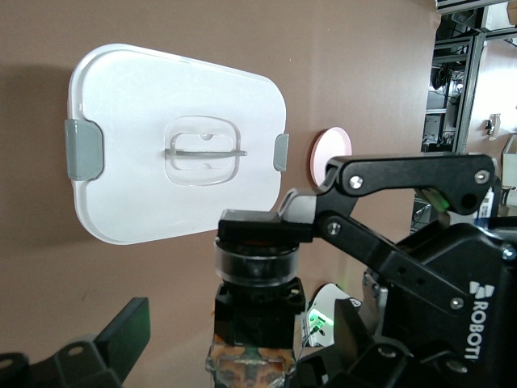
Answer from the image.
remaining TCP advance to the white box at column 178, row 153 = 233 millimetres
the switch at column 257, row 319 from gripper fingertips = 14 millimetres
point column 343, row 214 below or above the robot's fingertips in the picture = Above
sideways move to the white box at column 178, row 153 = Left 93 millimetres
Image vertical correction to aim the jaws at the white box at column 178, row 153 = Up
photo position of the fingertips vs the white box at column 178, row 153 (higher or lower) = Lower
